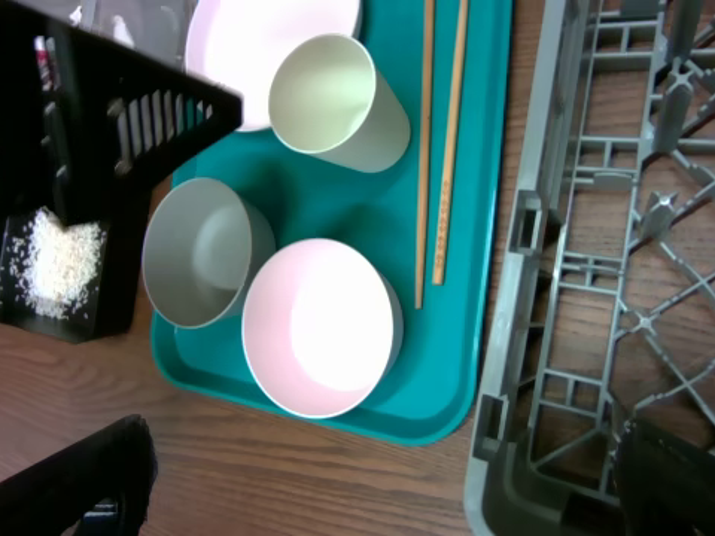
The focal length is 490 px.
Q: Would the hand remain short of the teal tray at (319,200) following a 20 cm forward move along its axis? (yes/no)
A: Yes.
Q: does the gripper need to shift right to line up with the teal tray
(yes/no)
A: No.
